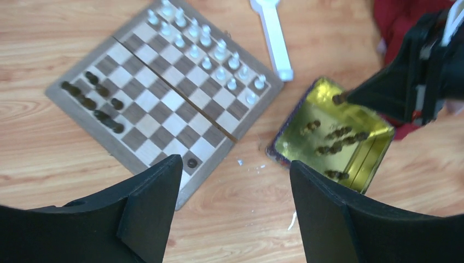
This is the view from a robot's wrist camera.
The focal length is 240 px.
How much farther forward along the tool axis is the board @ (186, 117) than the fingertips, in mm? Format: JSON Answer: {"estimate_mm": 193}
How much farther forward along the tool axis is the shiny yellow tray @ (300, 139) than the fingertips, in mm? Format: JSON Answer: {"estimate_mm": 198}
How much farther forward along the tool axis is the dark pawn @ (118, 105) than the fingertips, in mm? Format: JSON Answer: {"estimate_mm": 191}
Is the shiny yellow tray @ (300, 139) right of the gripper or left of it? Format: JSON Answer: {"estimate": "right"}
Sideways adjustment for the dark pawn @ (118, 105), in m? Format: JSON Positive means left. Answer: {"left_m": 0.192}
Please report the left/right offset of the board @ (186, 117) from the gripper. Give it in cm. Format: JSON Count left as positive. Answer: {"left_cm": 8.7}
